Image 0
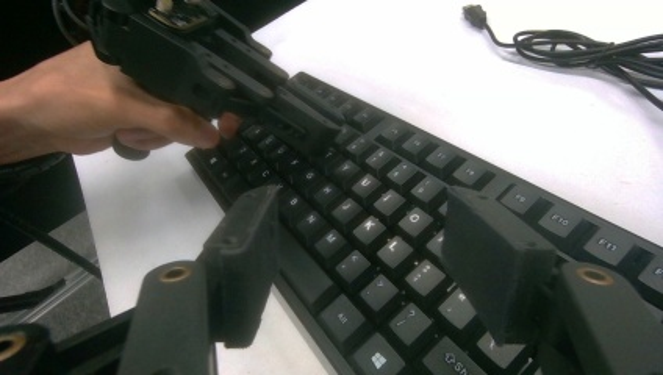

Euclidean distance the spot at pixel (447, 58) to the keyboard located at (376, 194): 172 mm
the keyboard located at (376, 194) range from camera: 192 mm
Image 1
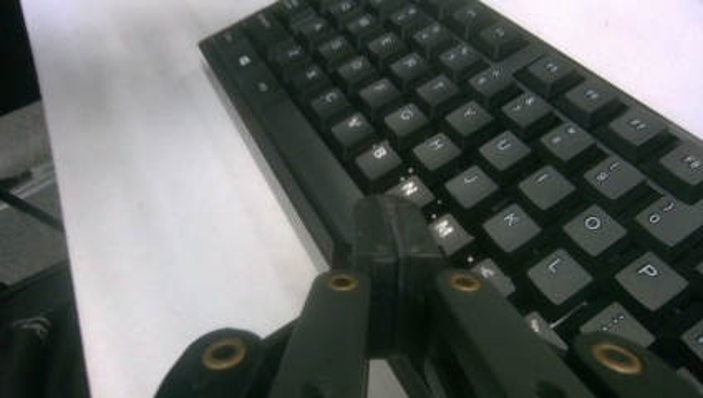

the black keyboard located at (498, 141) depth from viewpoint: 129 mm
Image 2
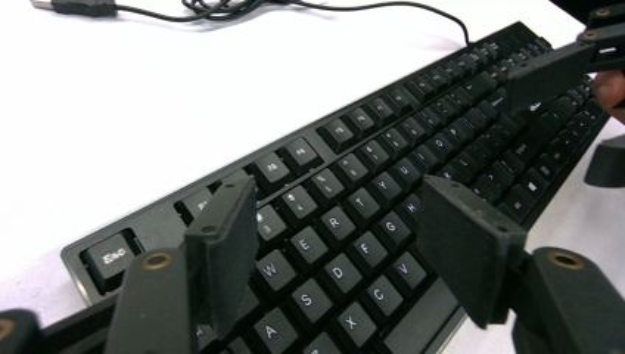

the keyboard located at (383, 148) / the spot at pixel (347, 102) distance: 57 mm
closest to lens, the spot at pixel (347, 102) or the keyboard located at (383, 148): The keyboard located at (383, 148)
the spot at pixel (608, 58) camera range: 164 mm
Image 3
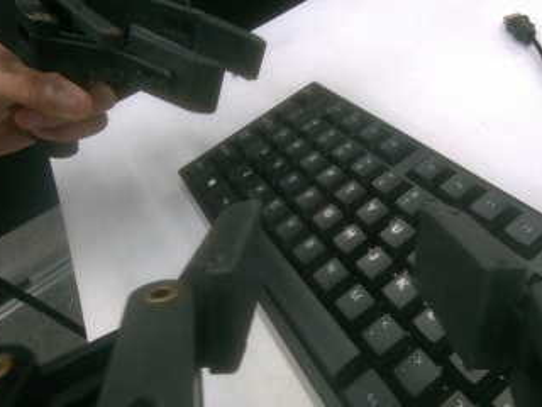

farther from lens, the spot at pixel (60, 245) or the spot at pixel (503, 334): The spot at pixel (60, 245)
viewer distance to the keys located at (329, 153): 232 mm
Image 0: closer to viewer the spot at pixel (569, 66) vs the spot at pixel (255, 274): The spot at pixel (255, 274)
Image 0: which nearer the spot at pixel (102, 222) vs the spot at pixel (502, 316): The spot at pixel (502, 316)
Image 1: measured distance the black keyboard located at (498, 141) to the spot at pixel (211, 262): 120 mm
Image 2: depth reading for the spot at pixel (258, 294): 130 mm
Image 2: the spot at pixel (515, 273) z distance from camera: 69 mm
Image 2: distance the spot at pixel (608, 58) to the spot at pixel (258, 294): 209 mm
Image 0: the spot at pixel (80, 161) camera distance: 356 mm
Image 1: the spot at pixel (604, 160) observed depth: 121 mm
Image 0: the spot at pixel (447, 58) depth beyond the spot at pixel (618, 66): 74 mm
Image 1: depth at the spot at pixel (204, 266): 145 mm
